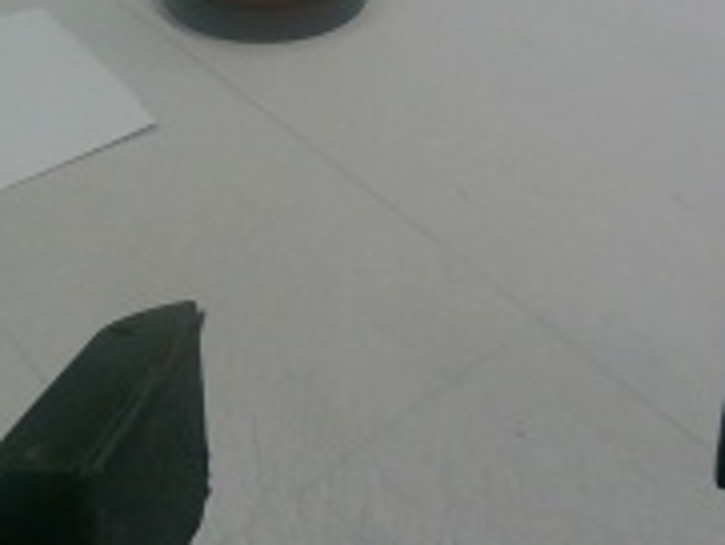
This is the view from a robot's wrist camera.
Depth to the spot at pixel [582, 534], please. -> 15.6 cm.
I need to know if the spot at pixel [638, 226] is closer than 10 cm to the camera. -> No.
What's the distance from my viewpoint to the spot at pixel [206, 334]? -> 18.8 cm.
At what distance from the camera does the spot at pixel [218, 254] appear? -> 20.6 cm.
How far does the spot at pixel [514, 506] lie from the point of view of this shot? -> 15.9 cm.
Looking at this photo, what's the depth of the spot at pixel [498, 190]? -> 22.5 cm.
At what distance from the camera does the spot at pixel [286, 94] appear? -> 25.4 cm.
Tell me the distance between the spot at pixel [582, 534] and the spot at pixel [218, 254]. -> 10.4 cm.
